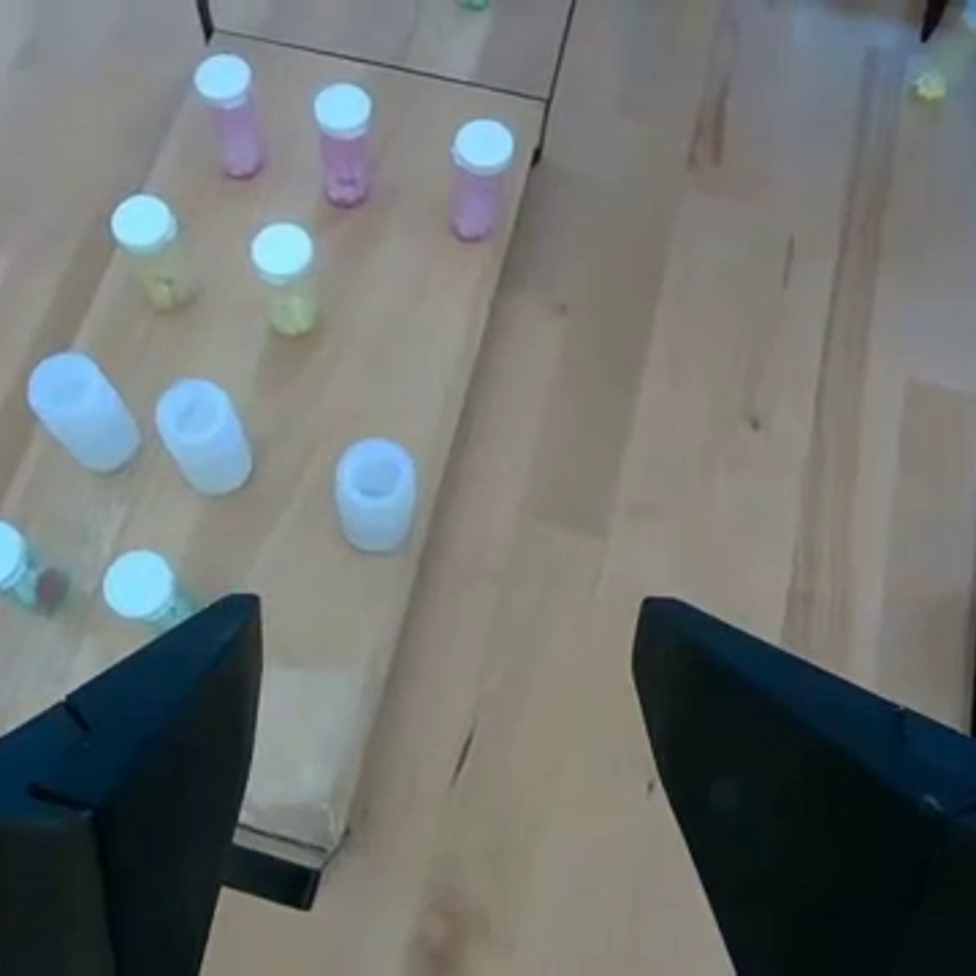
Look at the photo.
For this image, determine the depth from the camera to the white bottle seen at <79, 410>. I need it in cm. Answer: The camera is 36.6 cm from the white bottle seen at <79, 410>.
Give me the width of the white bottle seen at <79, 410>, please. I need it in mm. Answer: About 33 mm, judging by the image.
